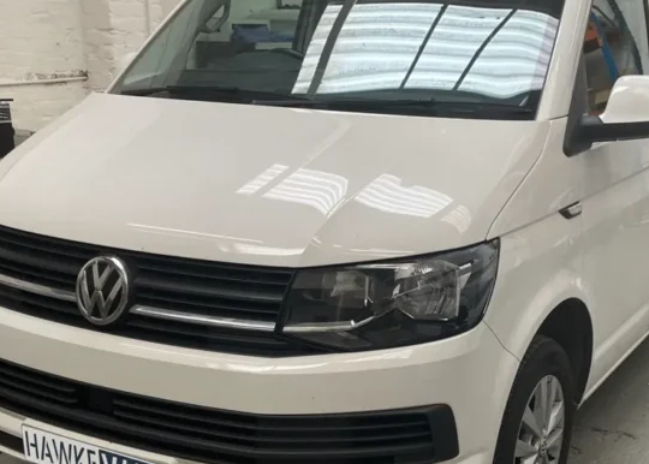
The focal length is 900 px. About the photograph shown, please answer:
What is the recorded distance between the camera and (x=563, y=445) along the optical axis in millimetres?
2560

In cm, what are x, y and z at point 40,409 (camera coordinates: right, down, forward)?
(-69, 44, 230)

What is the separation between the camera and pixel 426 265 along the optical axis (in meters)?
1.99

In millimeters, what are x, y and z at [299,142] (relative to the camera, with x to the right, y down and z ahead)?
(-59, -227, 2330)

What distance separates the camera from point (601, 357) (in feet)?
9.07

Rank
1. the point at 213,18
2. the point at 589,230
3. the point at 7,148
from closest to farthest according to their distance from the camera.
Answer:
the point at 589,230
the point at 213,18
the point at 7,148

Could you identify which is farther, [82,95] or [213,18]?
[82,95]

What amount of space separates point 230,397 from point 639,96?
1.36 metres

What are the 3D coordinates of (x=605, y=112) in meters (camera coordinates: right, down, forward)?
(0.77, -0.33, 2.43)

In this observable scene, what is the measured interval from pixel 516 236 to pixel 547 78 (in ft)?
1.69

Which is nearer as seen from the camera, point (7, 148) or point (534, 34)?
point (534, 34)

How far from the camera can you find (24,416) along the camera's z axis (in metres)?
2.34

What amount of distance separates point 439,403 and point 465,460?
183 millimetres

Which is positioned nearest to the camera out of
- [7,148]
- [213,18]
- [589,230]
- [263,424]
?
[263,424]

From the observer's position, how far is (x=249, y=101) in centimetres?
265

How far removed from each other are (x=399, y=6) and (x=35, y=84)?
3364mm

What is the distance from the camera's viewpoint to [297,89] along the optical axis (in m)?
2.63

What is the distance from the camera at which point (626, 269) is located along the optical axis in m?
2.86

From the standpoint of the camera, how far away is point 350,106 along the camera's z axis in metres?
2.49

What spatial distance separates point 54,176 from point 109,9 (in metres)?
3.45

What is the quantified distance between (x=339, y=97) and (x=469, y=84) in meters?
0.36

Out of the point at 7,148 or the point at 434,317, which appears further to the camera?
the point at 7,148

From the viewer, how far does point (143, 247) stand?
6.91 feet
